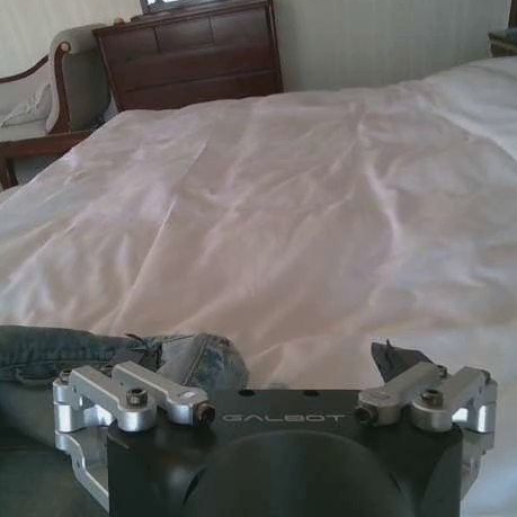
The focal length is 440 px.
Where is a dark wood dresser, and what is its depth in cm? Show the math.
Pixel: (211, 52)
Edges: (106, 67), (276, 43)
Size in the image = sqrt((276 - 106)^2 + (67 - 43)^2) = 172 px
True size ≈ 112.5 cm
Distance from the camera = focal length * true size / size in the image = 440 * 112.5 / 172 = 287.8 cm
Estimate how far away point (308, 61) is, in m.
3.239
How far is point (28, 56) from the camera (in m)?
3.355
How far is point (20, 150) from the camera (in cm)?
166.4
